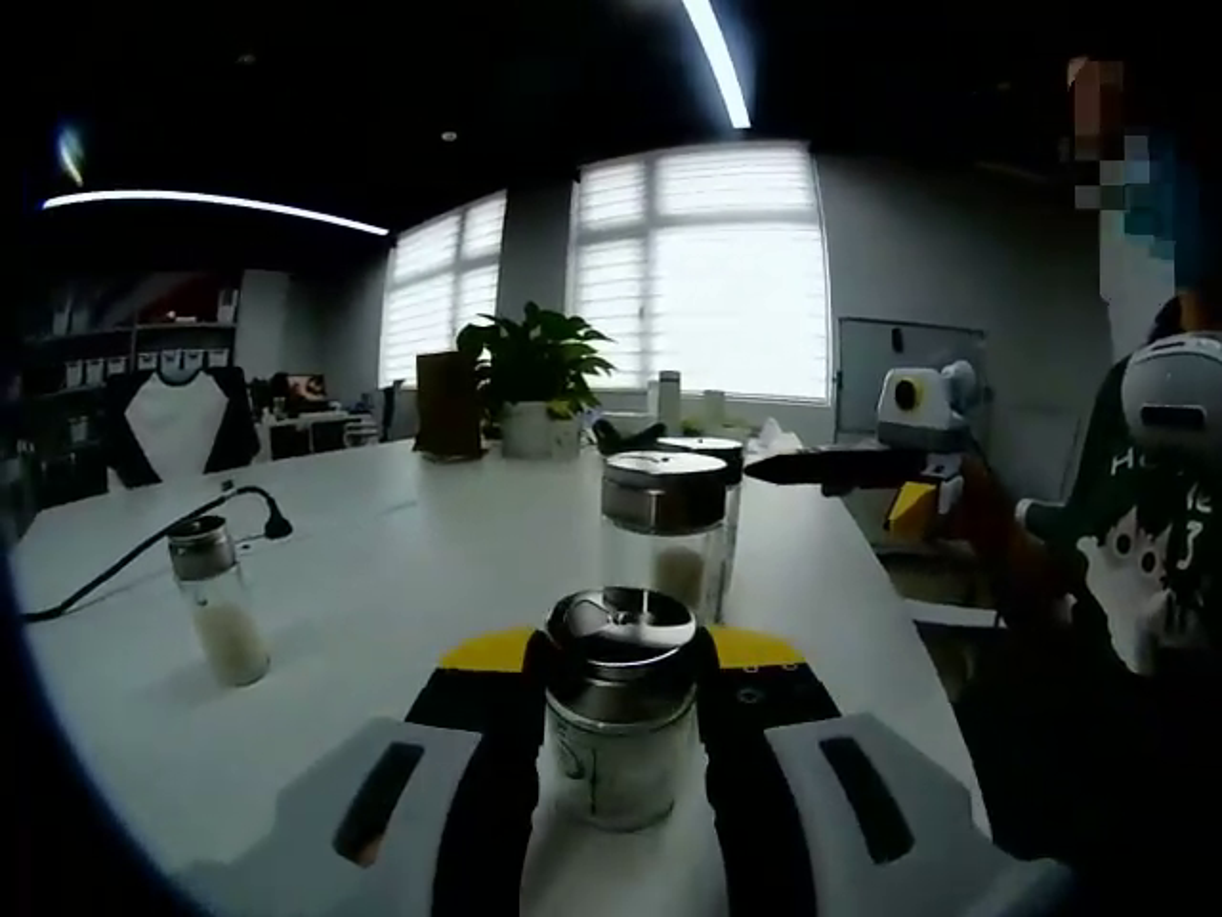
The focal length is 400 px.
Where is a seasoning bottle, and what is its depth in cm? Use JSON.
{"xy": [663, 497], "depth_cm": 15.4}
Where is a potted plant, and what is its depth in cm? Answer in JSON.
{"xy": [531, 362], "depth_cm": 87.3}
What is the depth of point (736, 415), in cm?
226.7
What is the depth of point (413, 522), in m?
0.426
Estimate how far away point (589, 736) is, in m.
0.095
